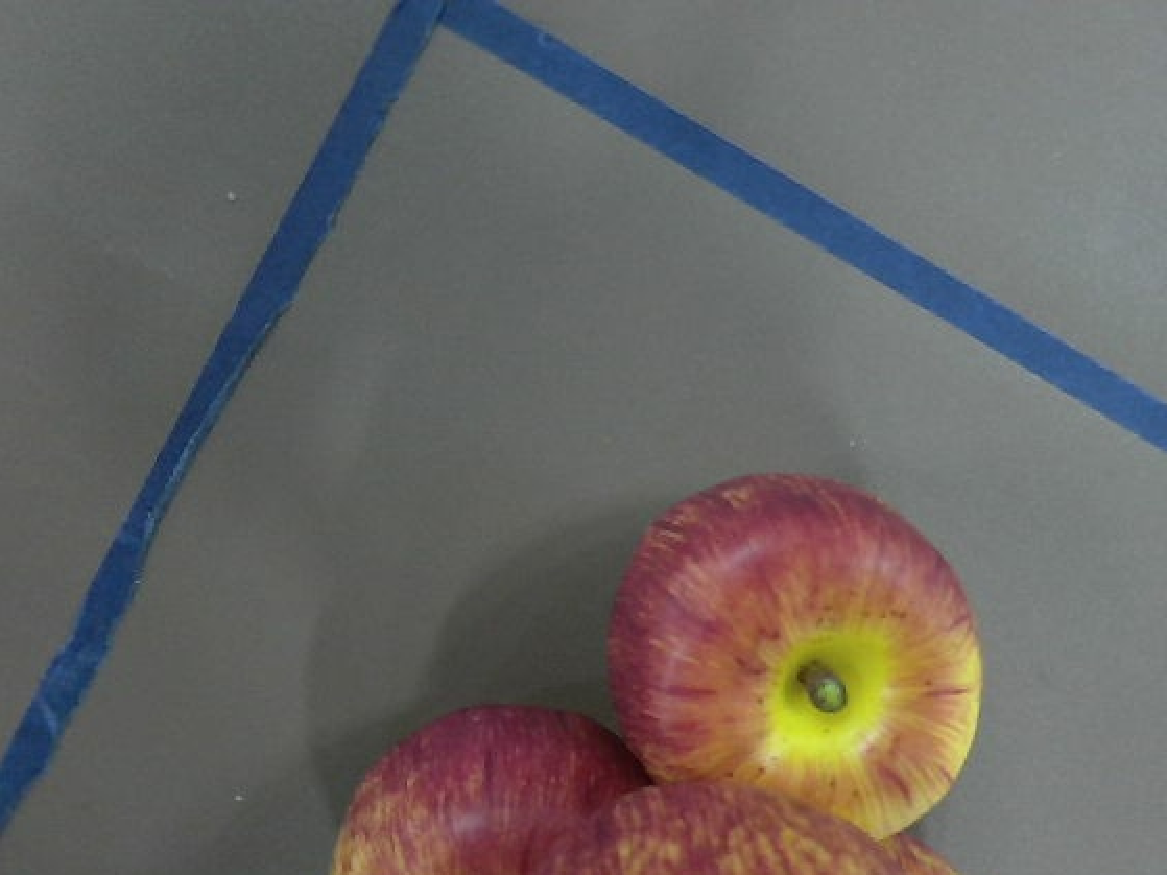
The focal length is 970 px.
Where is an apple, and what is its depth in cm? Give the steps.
Pixel: (798, 656)
Endpoints: (615, 597), (981, 690)
Size in the image = sqrt((981 - 615)**2 + (690 - 597)**2) = 378 px
True size ~ 6.7 cm
Distance = focal length * true size / size in the image = 970 * 6.7 / 378 = 17.2 cm
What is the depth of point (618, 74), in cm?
21.0
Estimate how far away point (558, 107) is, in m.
0.21
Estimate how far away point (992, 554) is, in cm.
22.9
